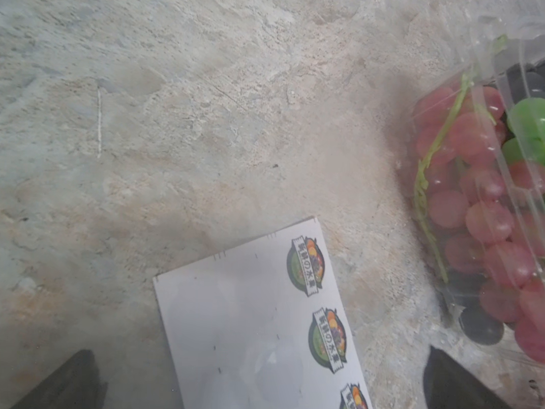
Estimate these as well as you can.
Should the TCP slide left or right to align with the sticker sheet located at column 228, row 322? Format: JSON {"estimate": "left"}
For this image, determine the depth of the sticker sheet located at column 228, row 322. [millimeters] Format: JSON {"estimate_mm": 119}
